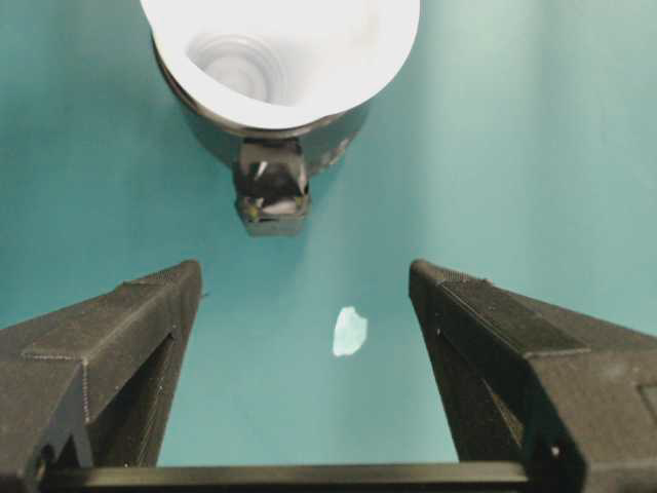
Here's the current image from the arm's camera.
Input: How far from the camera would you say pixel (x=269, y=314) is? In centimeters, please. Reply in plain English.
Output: In camera coordinates, pixel (x=269, y=314) has a depth of 23.9 cm.
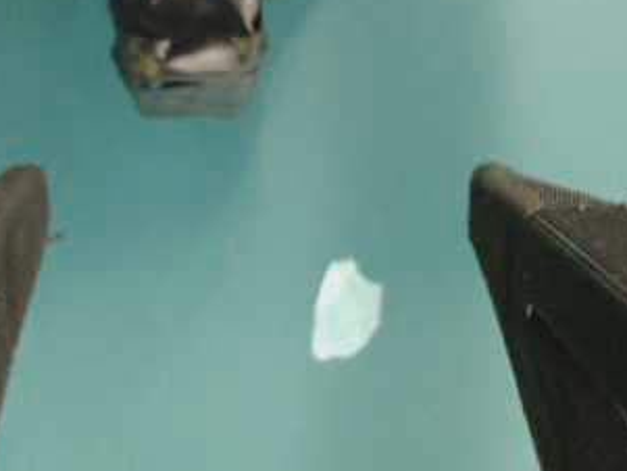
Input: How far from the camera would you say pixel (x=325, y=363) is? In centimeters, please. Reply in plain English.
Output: In camera coordinates, pixel (x=325, y=363) has a depth of 24.0 cm.
